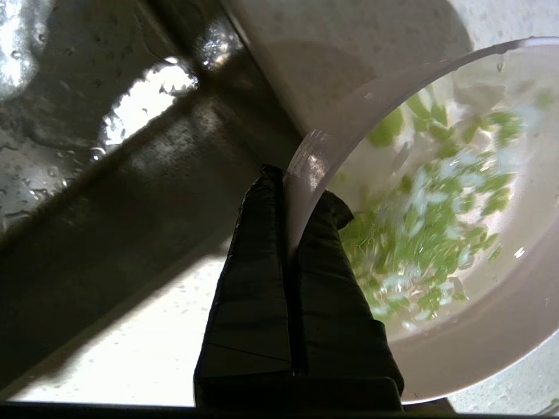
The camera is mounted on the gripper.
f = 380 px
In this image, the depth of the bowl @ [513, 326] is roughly 156 millimetres.
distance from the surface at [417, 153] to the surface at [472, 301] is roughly 73 millimetres
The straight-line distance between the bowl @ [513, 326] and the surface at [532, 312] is 9 millimetres.
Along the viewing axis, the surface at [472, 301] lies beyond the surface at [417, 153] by 30 millimetres.
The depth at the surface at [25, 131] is 311 millimetres.
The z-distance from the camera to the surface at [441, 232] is 151 millimetres.
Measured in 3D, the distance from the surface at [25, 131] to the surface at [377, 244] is 316 millimetres.
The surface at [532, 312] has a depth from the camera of 155 millimetres.
